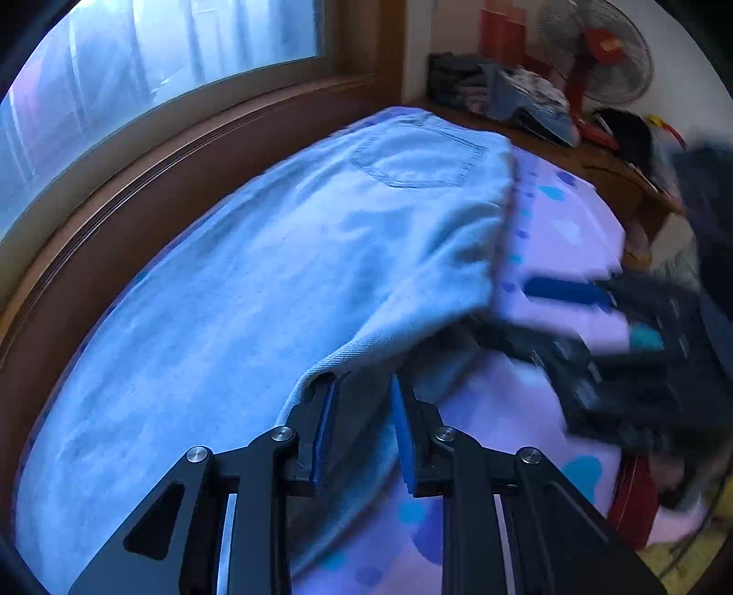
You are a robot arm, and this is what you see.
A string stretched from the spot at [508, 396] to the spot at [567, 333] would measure 81 mm.
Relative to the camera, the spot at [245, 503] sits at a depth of 50 mm.
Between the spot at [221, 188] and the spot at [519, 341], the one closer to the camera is the spot at [519, 341].
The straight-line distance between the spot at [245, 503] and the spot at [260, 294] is 155 mm.
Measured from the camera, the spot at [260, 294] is 188 mm away.
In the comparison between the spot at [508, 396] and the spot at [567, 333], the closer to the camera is the spot at [508, 396].
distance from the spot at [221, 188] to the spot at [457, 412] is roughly 305 mm
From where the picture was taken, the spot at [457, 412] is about 144 mm away.
